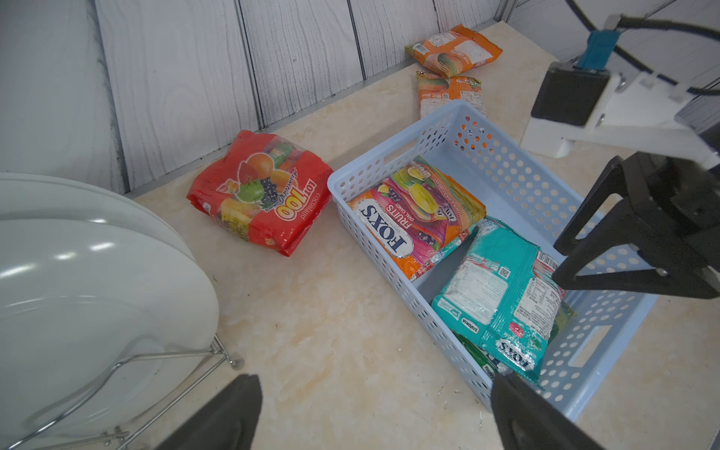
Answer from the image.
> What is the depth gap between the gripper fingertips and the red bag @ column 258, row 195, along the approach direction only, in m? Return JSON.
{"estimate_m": 0.26}
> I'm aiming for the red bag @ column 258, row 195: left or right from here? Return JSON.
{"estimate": "left"}
